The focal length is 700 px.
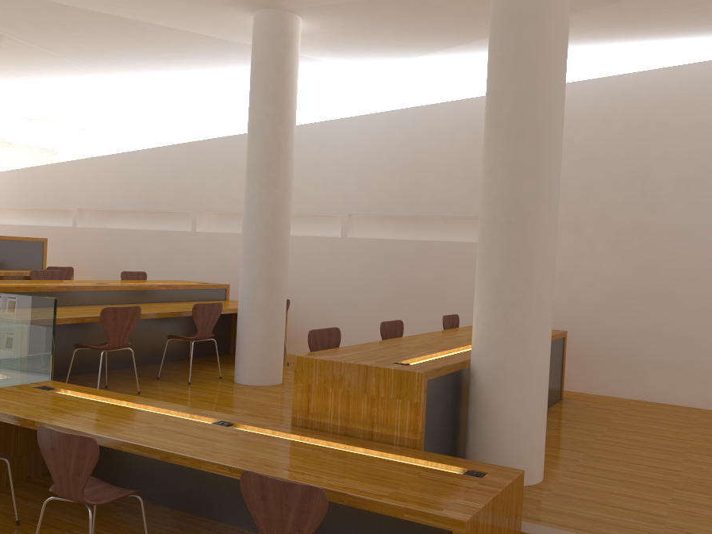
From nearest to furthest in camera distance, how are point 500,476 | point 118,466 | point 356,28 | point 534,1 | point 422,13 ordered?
1. point 500,476
2. point 534,1
3. point 118,466
4. point 422,13
5. point 356,28

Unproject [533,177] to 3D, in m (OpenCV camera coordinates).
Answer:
(0.92, -0.47, 3.65)

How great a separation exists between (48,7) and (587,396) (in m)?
6.32

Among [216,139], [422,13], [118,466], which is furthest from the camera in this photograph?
[216,139]

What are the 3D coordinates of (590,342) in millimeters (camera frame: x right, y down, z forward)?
(2201, 709, 6570)

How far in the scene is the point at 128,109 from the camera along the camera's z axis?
971 centimetres

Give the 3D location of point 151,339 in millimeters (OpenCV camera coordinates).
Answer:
(-1998, 713, 6916)

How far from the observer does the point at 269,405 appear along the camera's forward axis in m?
5.33

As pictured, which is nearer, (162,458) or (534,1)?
(162,458)

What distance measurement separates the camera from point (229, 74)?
8386 millimetres

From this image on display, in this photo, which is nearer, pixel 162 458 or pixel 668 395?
pixel 162 458

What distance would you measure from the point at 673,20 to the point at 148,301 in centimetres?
531

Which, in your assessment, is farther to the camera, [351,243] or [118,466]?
[351,243]

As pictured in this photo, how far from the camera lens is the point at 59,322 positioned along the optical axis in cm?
513

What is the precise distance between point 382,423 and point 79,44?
20.5 feet

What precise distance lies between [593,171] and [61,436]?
522 cm

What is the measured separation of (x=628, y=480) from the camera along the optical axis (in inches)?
152

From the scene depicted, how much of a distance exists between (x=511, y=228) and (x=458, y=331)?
209 cm

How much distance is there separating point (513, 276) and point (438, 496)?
4.40ft

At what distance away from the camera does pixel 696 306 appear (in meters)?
6.13

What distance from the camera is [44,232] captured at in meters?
10.3

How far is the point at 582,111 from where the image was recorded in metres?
6.64

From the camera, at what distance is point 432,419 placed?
11.8 ft
